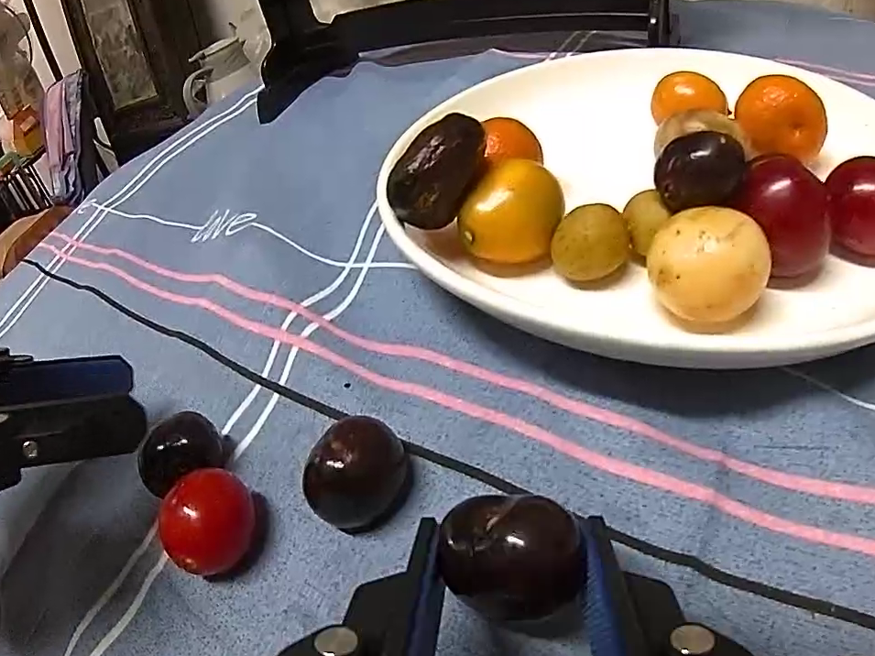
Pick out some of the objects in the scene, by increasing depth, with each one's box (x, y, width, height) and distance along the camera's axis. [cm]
- red cherry tomato: [159, 468, 97, 108], 14.1 cm
- yellow potato: [647, 206, 124, 117], 15.2 cm
- green olive: [551, 203, 79, 80], 18.1 cm
- green olive: [623, 189, 49, 72], 18.2 cm
- small orange fruit: [734, 74, 94, 89], 20.7 cm
- small orange fruit: [482, 117, 60, 46], 21.2 cm
- small orange fruit: [651, 71, 76, 54], 23.5 cm
- white pitcher: [182, 33, 75, 83], 79.8 cm

